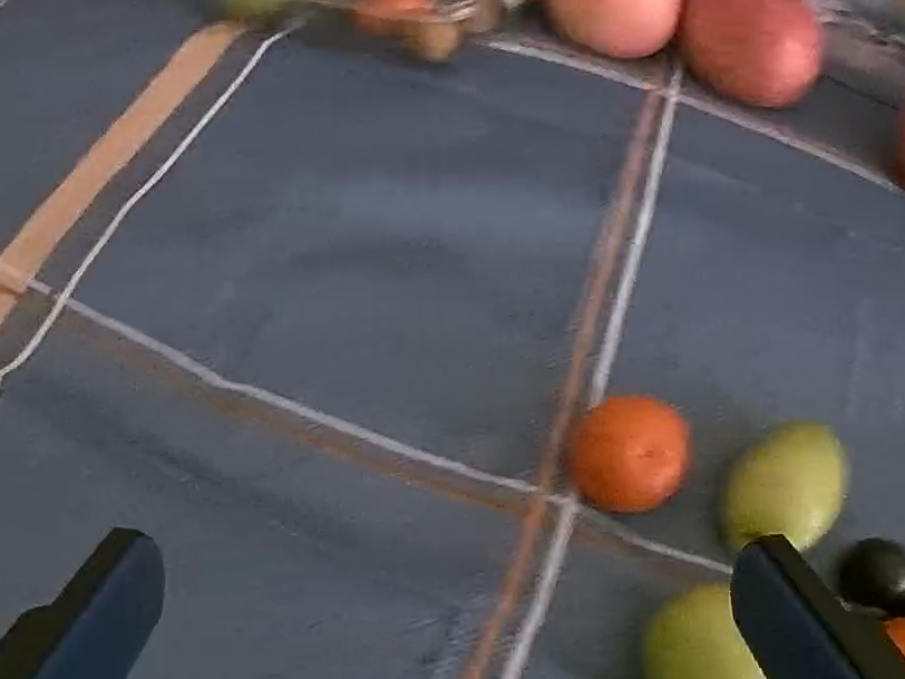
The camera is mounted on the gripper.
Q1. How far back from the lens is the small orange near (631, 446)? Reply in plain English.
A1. That's 7.6 in.

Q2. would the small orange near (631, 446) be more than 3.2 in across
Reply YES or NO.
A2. NO

